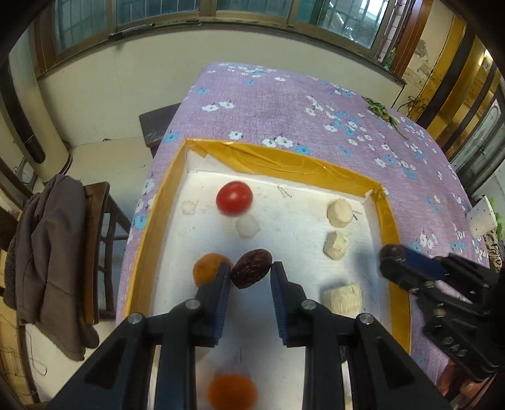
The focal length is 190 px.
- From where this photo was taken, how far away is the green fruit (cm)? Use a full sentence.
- I'd need a view that shows the green fruit, and this one doesn't.
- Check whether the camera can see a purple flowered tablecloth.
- yes
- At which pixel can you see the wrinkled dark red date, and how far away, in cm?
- 252,268, 11.3 cm
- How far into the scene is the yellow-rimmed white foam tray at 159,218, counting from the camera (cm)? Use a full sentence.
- Looking through the camera, the yellow-rimmed white foam tray at 159,218 is about 13.4 cm away.
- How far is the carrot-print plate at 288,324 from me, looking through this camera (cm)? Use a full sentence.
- I can't see the carrot-print plate here.
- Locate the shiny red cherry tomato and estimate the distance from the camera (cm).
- 234,198, 16.1 cm
